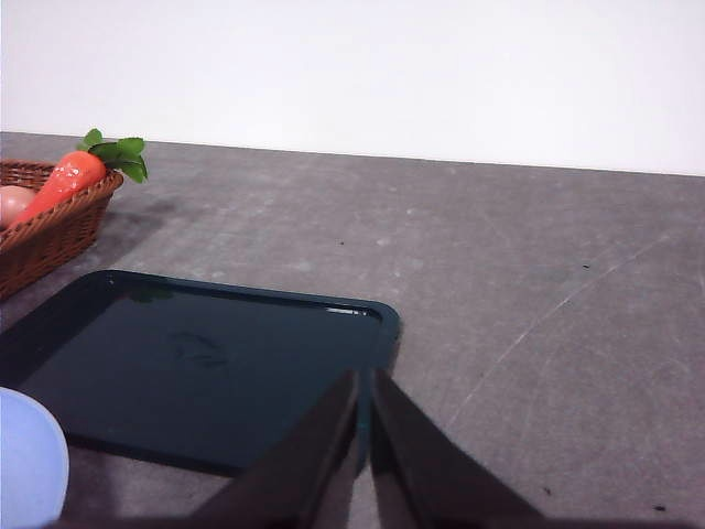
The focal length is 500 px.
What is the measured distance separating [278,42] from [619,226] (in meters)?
0.49

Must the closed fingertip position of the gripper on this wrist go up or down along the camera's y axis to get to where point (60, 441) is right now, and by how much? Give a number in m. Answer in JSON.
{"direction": "down", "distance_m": 0.057}

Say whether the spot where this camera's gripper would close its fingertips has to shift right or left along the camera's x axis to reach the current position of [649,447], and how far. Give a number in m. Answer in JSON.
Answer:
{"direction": "right", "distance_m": 0.156}

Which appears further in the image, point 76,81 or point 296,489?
point 76,81

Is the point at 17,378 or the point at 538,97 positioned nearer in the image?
the point at 17,378

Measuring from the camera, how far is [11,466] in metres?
0.26

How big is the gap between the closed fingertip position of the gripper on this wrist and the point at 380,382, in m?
0.01

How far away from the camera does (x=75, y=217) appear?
0.43 m

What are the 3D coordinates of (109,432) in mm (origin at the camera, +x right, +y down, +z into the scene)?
(-139, 94, 276)

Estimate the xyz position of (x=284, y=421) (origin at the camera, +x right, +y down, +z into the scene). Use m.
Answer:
(-0.043, 0.090, 0.283)

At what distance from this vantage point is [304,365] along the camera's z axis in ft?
1.07

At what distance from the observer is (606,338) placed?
356 millimetres

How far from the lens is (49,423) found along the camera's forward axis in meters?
0.25

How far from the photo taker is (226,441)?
270 millimetres

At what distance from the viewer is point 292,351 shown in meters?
0.34

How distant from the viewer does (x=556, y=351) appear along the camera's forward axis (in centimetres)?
34.4

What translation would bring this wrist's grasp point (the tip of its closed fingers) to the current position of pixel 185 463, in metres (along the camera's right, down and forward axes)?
(-0.092, 0.074, 0.135)

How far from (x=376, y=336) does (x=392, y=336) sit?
0.01 meters

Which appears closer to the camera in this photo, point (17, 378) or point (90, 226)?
point (17, 378)

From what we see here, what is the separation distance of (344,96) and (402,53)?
99 millimetres

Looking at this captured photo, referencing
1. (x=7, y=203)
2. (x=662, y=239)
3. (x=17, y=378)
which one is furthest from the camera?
(x=662, y=239)

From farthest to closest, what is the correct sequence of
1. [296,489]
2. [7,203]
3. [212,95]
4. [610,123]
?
[212,95] > [610,123] > [7,203] > [296,489]

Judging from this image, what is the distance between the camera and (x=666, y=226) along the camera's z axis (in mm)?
522

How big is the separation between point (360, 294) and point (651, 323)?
22.0cm

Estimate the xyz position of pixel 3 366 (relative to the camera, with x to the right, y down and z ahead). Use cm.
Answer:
(-23.3, 6.8, 32.5)

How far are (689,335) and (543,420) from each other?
0.15 m

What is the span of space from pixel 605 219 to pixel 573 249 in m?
0.09
